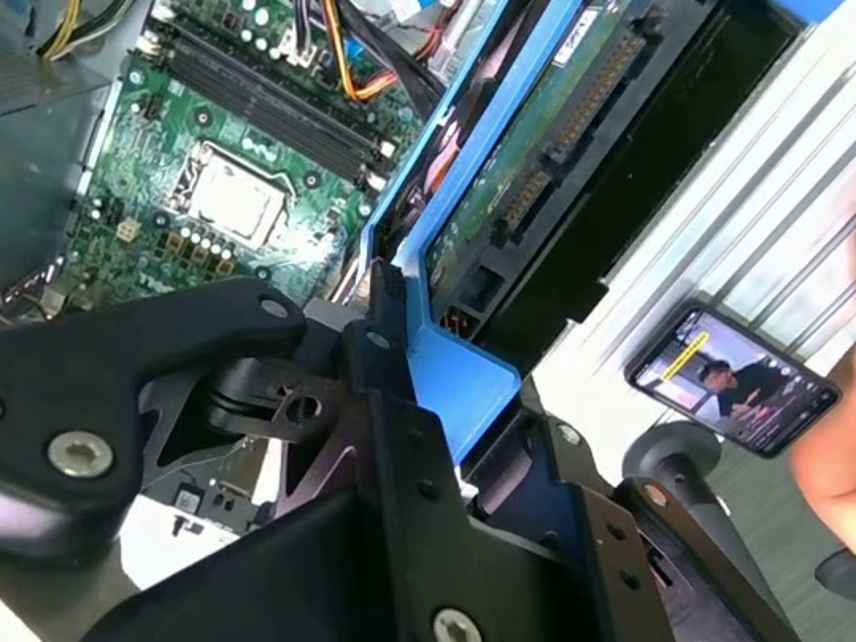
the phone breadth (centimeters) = 7.9
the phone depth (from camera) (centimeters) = 47.1
